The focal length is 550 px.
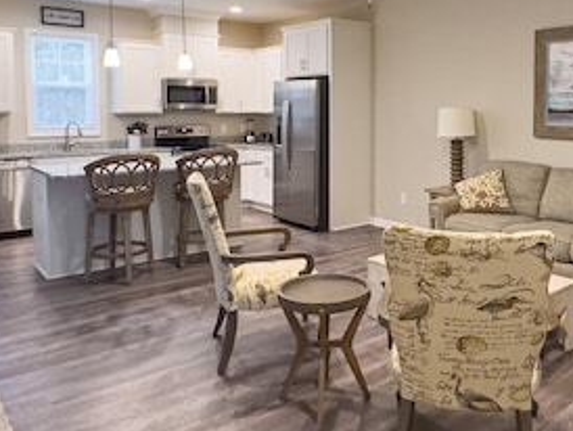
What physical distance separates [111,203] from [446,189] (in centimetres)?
287

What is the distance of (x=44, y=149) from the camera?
6.97 meters

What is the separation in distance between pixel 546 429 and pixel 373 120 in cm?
450

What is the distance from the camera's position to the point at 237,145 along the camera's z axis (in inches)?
322

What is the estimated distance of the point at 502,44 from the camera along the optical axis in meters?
4.71

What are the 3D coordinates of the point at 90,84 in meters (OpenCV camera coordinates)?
(-2.34, -1.68, 7.16)

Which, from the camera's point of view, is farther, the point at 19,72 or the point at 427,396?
the point at 19,72

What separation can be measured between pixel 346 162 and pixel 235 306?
11.8ft

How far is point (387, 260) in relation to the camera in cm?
197

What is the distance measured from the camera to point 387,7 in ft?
19.4

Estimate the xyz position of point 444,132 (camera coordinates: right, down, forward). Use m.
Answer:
(1.53, -0.80, 4.99)

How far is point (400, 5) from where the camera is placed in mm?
5746

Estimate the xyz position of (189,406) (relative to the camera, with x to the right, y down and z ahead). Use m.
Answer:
(-0.42, 0.89, 2.92)

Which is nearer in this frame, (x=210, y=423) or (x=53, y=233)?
(x=210, y=423)

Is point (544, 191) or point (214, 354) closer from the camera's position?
point (214, 354)

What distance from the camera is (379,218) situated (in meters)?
6.57

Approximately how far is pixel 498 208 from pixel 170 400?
2954 mm

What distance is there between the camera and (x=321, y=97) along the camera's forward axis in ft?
19.9

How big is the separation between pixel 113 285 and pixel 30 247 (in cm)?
176

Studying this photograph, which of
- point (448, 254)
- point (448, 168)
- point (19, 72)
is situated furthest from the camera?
point (19, 72)

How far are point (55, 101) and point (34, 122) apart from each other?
1.11 ft

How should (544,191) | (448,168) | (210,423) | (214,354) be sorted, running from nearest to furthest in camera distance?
(210,423), (214,354), (544,191), (448,168)

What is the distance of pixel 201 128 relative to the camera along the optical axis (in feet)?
26.1
